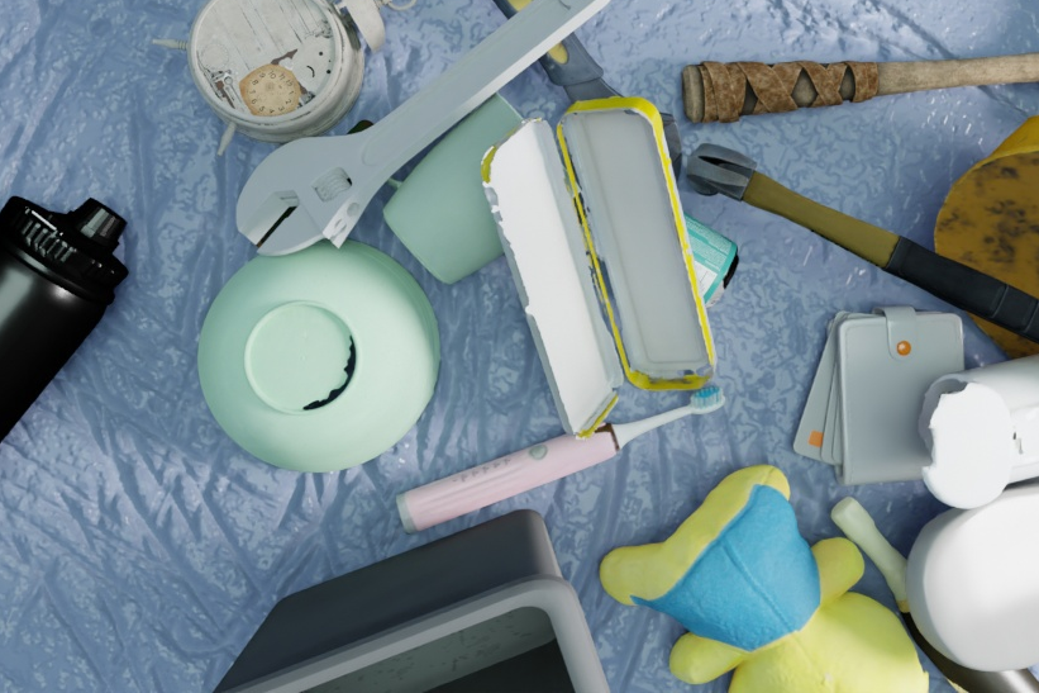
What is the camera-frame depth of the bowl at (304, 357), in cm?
71.0
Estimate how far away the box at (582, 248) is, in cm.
70.7
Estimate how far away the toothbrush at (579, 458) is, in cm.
75.3
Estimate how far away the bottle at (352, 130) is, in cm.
74.0
